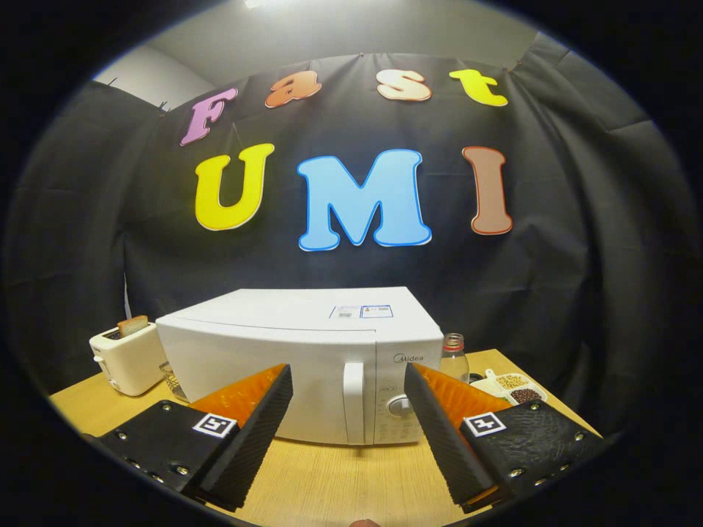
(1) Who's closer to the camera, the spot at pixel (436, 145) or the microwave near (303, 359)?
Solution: microwave near (303, 359)
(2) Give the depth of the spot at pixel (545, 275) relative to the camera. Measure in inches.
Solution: 19.8
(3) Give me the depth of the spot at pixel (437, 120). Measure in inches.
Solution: 22.2
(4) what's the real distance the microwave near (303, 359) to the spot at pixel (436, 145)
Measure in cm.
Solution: 66.4
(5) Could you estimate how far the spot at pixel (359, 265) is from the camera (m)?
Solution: 0.612
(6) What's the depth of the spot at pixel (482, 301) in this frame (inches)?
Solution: 22.1
